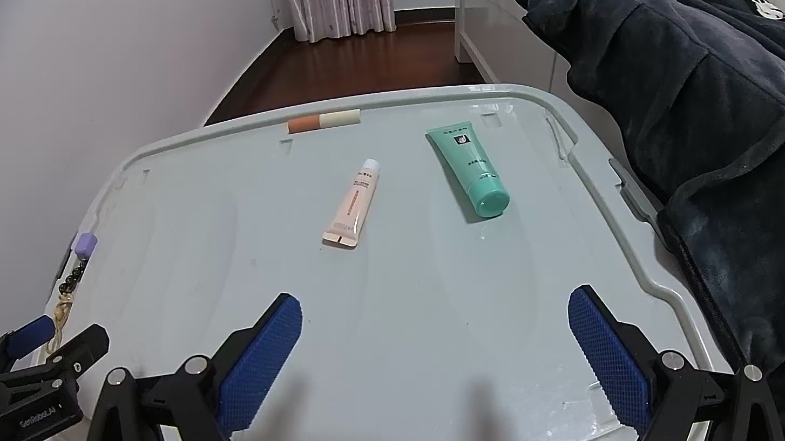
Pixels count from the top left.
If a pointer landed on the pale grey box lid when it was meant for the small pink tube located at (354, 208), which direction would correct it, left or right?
right

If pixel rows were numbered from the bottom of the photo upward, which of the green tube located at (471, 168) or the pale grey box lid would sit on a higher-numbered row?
the green tube

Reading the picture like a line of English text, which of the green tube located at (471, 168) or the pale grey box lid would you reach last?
the green tube

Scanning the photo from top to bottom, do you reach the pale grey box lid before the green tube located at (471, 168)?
no

